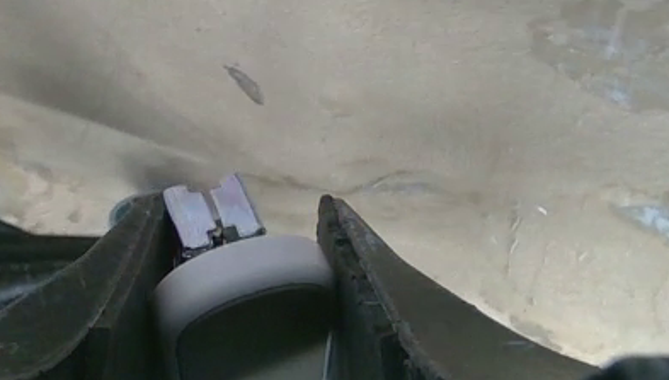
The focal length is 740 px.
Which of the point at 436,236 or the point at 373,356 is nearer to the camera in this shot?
the point at 373,356

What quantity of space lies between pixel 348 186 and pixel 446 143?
0.038m

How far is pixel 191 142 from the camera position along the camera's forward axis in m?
0.231

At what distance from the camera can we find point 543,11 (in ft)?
0.504

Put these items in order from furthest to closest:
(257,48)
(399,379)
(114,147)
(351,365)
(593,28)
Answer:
(114,147) > (257,48) > (593,28) > (351,365) > (399,379)

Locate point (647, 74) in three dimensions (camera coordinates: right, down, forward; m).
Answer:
(0.063, -0.024, 0.157)

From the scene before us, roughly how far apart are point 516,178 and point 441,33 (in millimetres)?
47

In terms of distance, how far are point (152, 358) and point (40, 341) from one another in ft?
0.108

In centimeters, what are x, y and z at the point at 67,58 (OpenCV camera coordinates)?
(-8.4, -4.1, 22.1)

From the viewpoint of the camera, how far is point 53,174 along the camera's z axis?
0.279 m

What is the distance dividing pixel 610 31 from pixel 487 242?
0.266 ft

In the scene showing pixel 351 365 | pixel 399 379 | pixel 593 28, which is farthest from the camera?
pixel 593 28

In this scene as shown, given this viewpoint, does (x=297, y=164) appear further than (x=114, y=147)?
No

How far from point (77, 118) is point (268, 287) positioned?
164mm

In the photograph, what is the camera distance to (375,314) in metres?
0.089

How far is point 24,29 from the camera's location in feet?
0.713

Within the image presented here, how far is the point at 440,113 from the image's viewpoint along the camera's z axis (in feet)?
0.607

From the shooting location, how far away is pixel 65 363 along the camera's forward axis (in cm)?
6.5

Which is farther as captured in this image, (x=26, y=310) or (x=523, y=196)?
(x=523, y=196)

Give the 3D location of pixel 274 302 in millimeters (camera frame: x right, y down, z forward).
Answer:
(-9, 16, 107)

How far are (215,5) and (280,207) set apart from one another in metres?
0.079

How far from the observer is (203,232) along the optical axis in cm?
12.1

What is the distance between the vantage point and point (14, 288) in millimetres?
182
